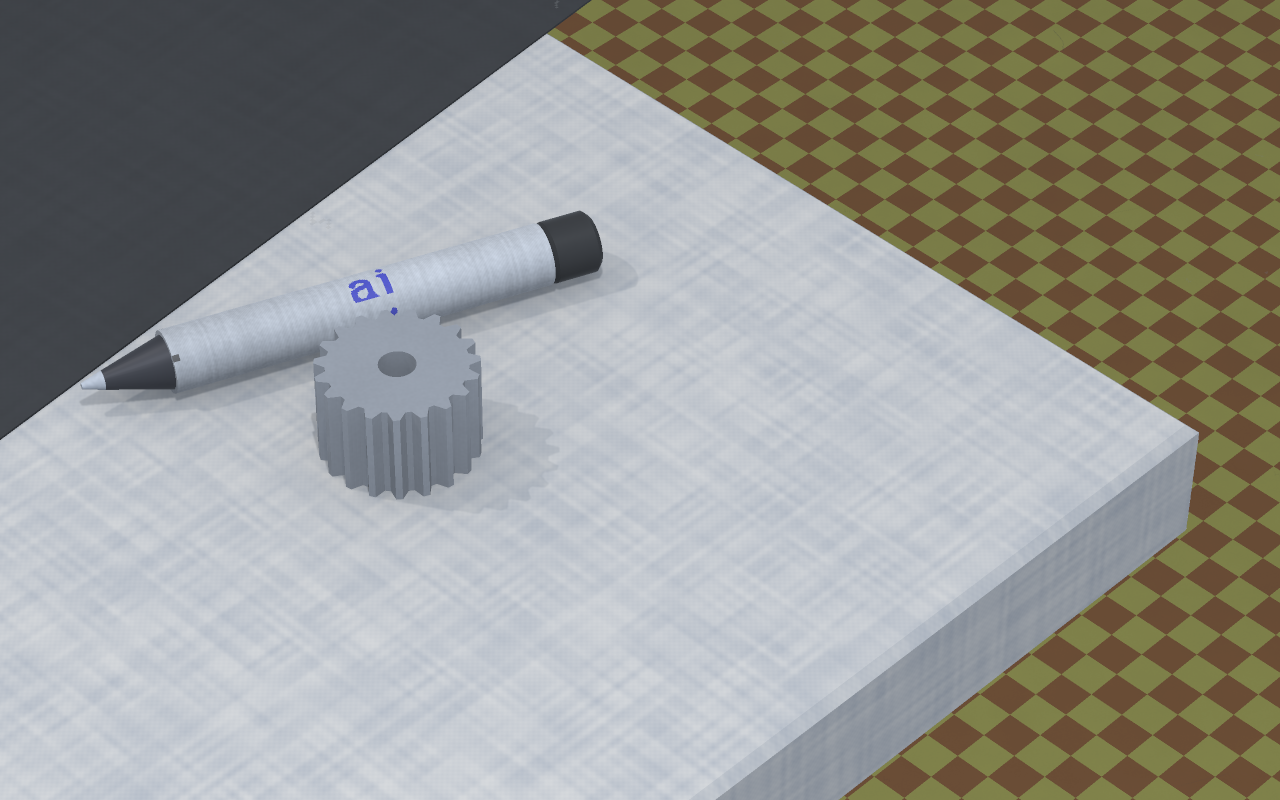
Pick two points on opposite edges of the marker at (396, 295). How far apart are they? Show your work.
True span ≈ 10.5 cm
Opposite edges: (81, 386), (599, 238)
Apparent span = √((599 - 81)² + (386 - 238)²) = 539 px
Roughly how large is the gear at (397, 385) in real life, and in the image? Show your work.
True span ≈ 3.5 cm
Opposite edges: (394, 316), (403, 498)
Apparent span = √((403 - 394)² + (498 - 316)²) = 182 px
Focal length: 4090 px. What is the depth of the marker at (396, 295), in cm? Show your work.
Depth = focal length · true span / apparent span = 4090 · 10.5 / 539 = 79.7 cm
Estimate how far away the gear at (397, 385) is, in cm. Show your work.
Depth = focal length · true span / apparent span = 4090 · 3.5 / 182 = 78.7 cm
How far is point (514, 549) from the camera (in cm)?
74.4
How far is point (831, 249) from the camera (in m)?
0.81
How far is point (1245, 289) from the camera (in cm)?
198.9
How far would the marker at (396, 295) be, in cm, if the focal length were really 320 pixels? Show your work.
Depth = focal length · true span / apparent span = 320 · 10.5 / 539 = 6.2 cm
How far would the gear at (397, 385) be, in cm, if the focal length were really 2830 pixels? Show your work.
Depth = focal length · true span / apparent span = 2830 · 3.5 / 182 = 54.4 cm
